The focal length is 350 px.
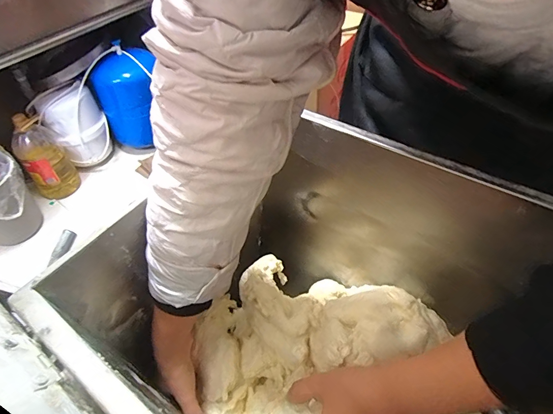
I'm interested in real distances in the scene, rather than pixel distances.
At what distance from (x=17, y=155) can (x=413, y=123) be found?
54.79 inches

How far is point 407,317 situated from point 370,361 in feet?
0.202

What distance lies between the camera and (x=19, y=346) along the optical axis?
20.9cm

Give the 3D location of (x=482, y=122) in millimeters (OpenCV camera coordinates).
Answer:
(255, -106, 464)

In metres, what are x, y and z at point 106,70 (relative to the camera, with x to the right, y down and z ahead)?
(-0.700, -0.561, 1.379)

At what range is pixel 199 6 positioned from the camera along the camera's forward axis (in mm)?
178

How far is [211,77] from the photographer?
195 mm

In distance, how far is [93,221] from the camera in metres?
1.544

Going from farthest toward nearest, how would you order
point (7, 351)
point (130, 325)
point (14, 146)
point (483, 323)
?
point (14, 146) > point (130, 325) > point (483, 323) > point (7, 351)

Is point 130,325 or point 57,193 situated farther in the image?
point 57,193

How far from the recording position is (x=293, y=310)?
42.5cm

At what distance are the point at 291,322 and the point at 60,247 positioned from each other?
280 mm

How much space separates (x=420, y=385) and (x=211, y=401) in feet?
0.895

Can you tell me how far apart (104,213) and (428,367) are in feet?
5.260

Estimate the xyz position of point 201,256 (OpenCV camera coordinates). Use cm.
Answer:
(-6.6, 4.3, 30.0)

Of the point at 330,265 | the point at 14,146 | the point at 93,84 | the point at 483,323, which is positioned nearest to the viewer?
the point at 483,323

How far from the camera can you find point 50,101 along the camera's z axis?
1.316 meters

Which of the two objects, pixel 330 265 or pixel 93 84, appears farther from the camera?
pixel 93 84

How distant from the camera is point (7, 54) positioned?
1062 millimetres

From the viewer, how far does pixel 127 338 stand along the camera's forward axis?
15.41 inches

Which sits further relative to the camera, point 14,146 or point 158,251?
point 14,146

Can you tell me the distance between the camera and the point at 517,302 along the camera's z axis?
0.890 feet

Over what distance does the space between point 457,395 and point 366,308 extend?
12.8 cm
